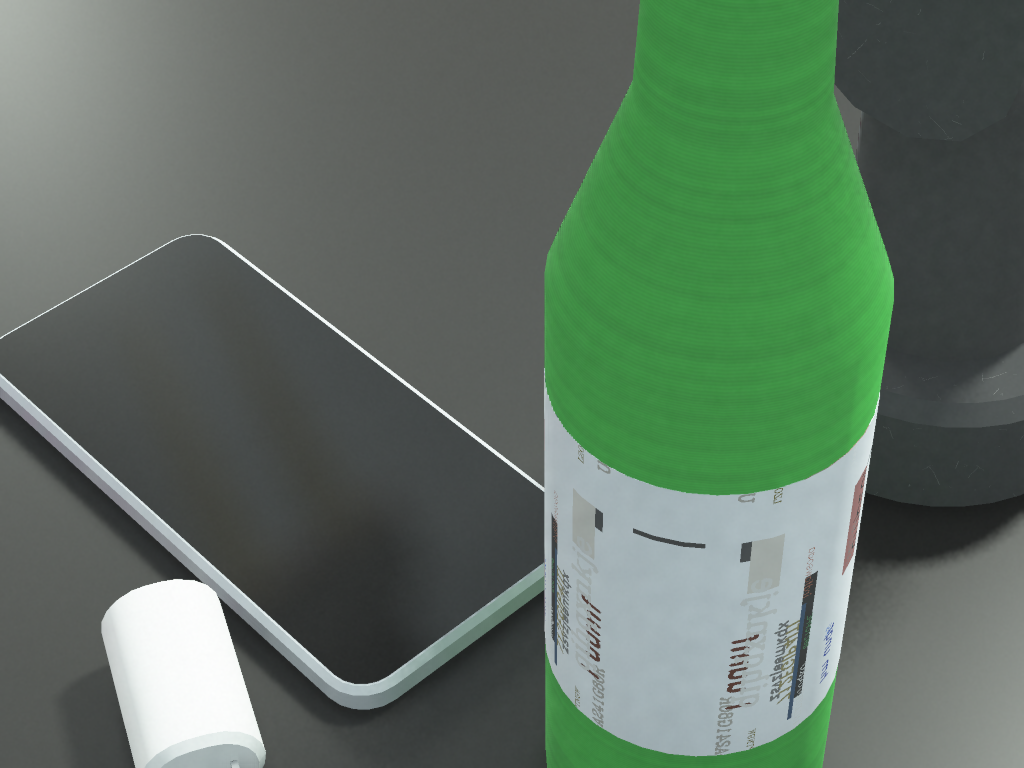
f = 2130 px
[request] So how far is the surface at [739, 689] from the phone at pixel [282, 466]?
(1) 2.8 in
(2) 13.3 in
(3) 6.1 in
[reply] 3
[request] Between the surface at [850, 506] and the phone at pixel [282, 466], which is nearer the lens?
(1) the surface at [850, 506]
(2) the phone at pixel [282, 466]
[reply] 1
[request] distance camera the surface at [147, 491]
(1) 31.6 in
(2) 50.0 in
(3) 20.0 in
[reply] 3
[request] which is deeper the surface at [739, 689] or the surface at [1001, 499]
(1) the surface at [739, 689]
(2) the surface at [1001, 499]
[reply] 2
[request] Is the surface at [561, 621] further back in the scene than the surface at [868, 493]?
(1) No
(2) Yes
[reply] 1
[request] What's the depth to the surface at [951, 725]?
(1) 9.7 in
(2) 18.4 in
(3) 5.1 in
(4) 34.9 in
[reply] 2
